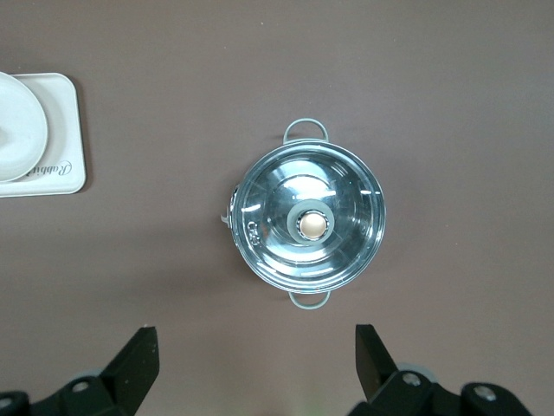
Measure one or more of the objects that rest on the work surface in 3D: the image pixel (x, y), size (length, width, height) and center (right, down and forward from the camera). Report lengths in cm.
- glass lidded pot: [308, 217]; [27.8, 25.3, 18.6]; [5.8, 3.3, 56.5] cm

